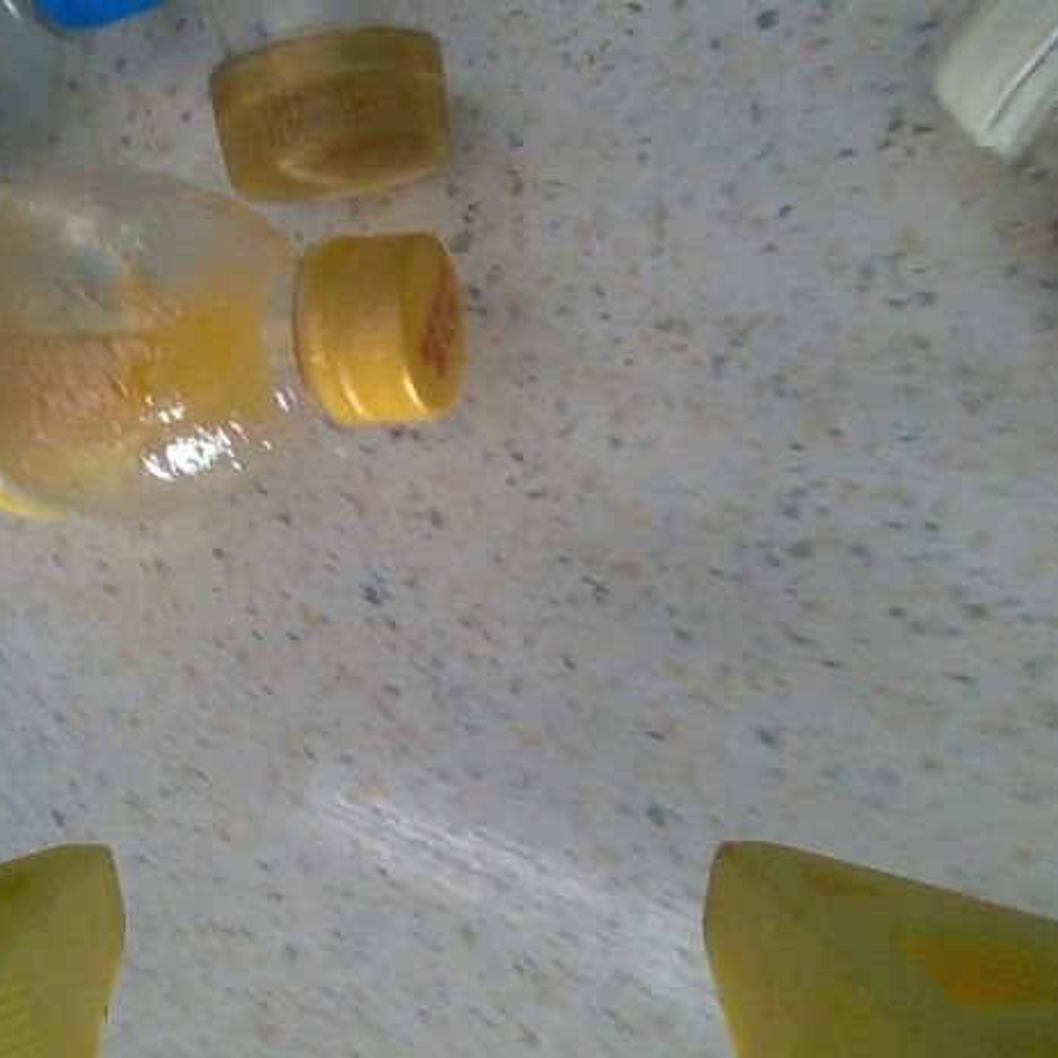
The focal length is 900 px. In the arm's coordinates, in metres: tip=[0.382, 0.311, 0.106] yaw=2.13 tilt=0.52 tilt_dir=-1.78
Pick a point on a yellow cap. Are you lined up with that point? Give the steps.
Yellow cap: at (378, 330)
Spot straight below the gripper: (586, 687)
Gap right in the picture ≈ -0.022 m
Gap up in the picture ≈ 0.065 m
Picture right, in the arm's axes = (cos(yaw), sin(yaw)) = (cos(2.13), sin(2.13)) = (-0.531, 0.848)
Picture up, in the arm's axes = (-sin(yaw), cos(yaw)) = (-0.848, -0.531)
Move = gap right × picture right + gap up × picture up = -0.022 × (-0.531, 0.848) + 0.065 × (-0.848, -0.531) = (-0.043, -0.053) m
New position = tip + move = (0.382, 0.311) + (-0.043, -0.053) = (0.339, 0.258) m
Distance to move = √((-0.043)² + (-0.053)²) = 0.068 m
Lined up (within 0.02 m)? 0.068 ≥ 0.02, so no
